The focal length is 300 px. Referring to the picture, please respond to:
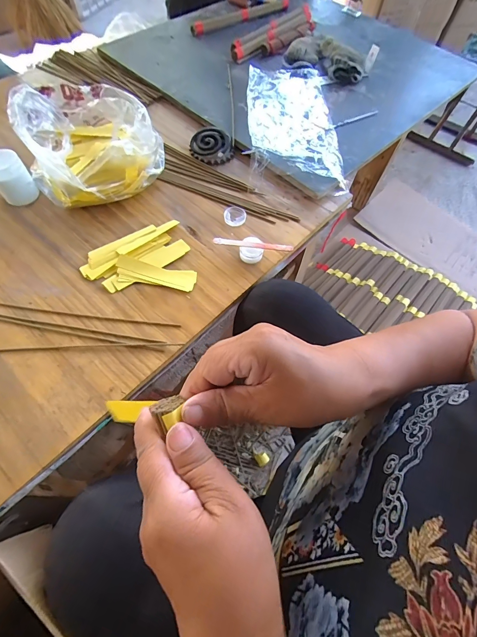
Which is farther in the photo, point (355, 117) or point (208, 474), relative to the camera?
point (355, 117)

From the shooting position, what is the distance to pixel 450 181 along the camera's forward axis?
3.962 ft

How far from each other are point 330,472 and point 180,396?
0.423 feet

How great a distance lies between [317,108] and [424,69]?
0.353 meters

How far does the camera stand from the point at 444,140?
4.507 feet

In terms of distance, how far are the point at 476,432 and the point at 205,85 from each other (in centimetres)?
82.5

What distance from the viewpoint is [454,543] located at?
13.7cm

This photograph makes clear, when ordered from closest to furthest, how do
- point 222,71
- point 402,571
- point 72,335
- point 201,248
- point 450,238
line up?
point 402,571 < point 72,335 < point 201,248 < point 222,71 < point 450,238

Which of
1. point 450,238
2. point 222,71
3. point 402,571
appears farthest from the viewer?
point 450,238

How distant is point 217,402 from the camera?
183 millimetres

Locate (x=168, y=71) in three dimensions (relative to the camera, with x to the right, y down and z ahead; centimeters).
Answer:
(-16.5, -58.6, 72.1)

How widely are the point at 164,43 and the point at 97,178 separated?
0.547m

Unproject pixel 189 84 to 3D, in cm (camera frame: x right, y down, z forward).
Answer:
(-11.3, -53.9, 70.1)

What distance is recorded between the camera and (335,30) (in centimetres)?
85.4

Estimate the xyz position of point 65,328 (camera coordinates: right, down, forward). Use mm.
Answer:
(-238, 13, 418)

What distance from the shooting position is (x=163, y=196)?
0.542m

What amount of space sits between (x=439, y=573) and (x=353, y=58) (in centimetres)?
90.9

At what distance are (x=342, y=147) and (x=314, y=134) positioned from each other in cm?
6.3

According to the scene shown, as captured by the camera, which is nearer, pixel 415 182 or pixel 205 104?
pixel 205 104

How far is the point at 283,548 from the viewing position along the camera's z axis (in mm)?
206

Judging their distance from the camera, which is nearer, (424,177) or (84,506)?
(84,506)

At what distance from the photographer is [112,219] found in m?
0.513

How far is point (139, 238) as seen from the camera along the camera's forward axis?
48.9cm
